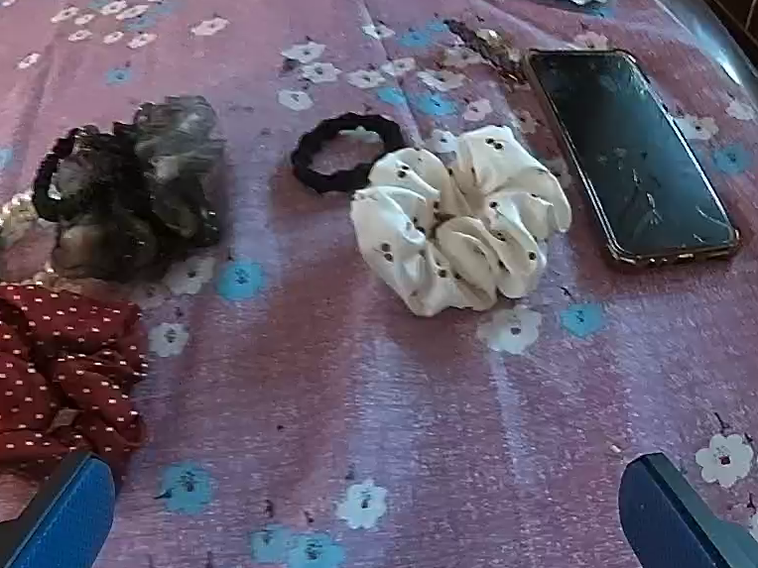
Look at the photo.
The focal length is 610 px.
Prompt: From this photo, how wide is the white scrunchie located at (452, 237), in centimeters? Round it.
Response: ~7 cm.

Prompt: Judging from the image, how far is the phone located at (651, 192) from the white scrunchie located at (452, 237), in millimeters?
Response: ~113 mm.

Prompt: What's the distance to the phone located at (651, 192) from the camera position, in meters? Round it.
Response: ~0.28 m.

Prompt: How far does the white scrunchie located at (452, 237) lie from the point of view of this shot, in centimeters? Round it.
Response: ~25 cm.

